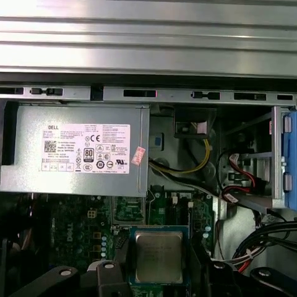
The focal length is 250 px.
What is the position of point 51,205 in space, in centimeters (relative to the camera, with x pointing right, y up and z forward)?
(-13.1, -7.6, 32.6)

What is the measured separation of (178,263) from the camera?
15.0 cm

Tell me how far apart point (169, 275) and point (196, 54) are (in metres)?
0.330

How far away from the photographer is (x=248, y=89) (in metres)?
0.204

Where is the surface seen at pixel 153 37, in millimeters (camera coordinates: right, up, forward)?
(7, 174, 384)

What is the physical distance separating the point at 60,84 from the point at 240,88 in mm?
149

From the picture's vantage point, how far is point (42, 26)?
385mm

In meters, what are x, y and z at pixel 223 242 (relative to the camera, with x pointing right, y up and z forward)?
(0.110, -0.138, 0.357)

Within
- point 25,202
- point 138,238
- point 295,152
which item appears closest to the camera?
point 138,238

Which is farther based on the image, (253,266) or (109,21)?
(109,21)

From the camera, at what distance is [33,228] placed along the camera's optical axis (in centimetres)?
27.1

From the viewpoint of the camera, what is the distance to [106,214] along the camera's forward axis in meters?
0.346

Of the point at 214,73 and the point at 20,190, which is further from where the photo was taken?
the point at 214,73

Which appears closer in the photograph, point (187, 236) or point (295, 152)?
point (187, 236)

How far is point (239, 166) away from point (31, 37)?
366mm

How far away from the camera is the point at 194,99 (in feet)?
0.673

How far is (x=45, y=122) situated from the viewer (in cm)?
21.4

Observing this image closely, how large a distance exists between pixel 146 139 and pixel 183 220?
0.575ft

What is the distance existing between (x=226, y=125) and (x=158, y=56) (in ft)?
0.490

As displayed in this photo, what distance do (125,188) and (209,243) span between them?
0.651ft

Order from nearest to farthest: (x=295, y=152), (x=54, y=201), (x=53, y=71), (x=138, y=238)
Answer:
(x=138, y=238) → (x=295, y=152) → (x=54, y=201) → (x=53, y=71)

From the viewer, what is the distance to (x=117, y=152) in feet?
0.694

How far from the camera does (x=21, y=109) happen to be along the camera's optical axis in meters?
0.214
